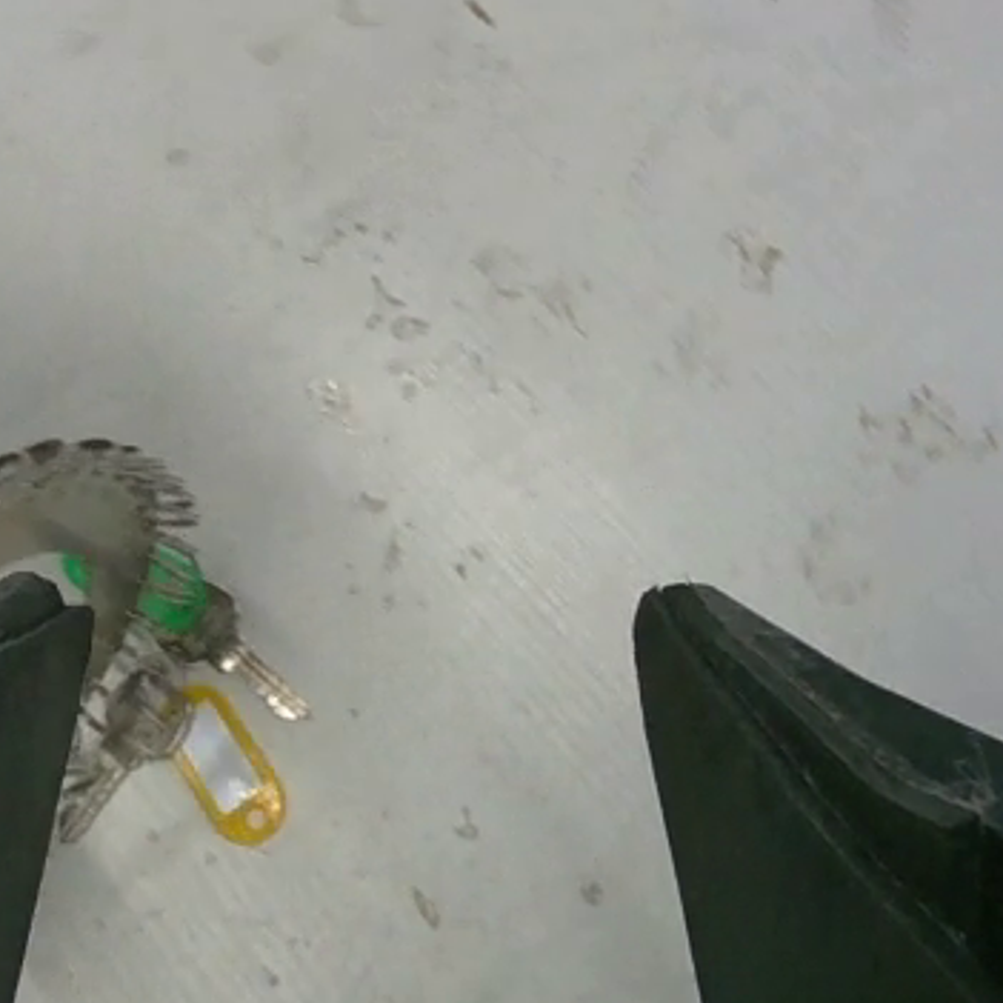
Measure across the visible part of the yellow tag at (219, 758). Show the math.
Actual size ≈ 4.3 cm
Edges: (189, 707), (267, 837)
Size in the image = sqrt((267 - 189)^2 + (837 - 707)^2) = 152 px
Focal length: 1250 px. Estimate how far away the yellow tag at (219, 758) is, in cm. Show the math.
Depth = focal length * actual size / size in the image = 1250 * 4.3 / 152 = 35.4 cm
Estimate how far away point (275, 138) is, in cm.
40.7
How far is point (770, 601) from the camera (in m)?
0.34
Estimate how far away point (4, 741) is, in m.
0.12
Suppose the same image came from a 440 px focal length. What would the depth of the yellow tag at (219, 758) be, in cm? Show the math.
Depth = focal length * actual size / size in the image = 440 * 4.3 / 152 = 12.4 cm
